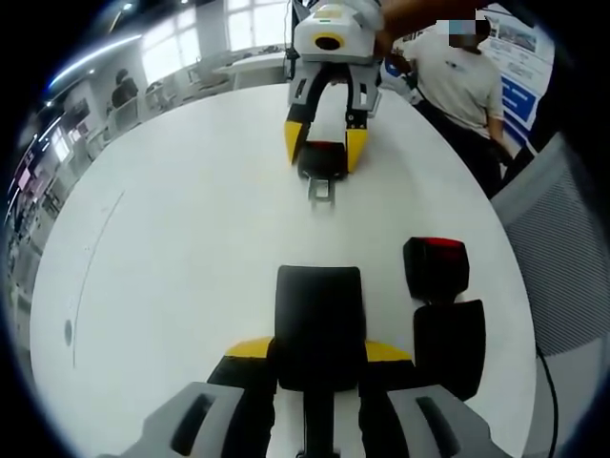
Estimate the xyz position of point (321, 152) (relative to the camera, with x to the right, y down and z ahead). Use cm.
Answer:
(0.8, -9.7, 19.6)

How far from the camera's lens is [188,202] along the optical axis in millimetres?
183

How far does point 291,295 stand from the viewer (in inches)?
4.22

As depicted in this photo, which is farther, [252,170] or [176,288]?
[252,170]

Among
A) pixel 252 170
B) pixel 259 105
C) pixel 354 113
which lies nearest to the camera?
pixel 354 113

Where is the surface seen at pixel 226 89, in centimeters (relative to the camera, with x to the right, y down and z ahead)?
(-99.0, -176.3, 161.7)

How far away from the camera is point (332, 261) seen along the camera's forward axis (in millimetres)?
153

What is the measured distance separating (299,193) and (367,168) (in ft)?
0.293

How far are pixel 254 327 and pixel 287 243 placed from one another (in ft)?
0.229

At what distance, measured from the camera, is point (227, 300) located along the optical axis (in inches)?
5.27

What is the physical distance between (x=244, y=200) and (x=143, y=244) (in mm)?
121

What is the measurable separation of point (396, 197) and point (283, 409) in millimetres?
210

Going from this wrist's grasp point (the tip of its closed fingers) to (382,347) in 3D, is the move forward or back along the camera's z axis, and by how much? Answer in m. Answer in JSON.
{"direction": "back", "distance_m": 0.026}

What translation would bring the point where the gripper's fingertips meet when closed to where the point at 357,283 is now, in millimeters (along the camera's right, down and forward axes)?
(23, -35, 3)

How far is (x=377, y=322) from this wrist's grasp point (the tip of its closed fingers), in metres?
0.044

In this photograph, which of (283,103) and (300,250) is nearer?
(300,250)

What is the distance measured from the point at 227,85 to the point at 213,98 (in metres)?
2.011

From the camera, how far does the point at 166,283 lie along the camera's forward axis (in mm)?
136

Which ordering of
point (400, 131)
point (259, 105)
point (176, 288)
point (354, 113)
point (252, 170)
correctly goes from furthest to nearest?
point (259, 105), point (400, 131), point (252, 170), point (354, 113), point (176, 288)

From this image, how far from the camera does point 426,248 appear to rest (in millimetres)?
130

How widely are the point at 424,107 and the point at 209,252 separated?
109.8 centimetres

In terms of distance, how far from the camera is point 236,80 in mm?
1360

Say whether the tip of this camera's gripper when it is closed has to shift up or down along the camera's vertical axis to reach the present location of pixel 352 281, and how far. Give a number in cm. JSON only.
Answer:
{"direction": "up", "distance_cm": 3.6}

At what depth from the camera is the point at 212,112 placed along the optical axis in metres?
0.328

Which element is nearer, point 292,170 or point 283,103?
point 292,170

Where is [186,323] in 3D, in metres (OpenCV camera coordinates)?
(-0.095, 0.059, 0.121)

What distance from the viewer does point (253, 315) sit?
0.130 m
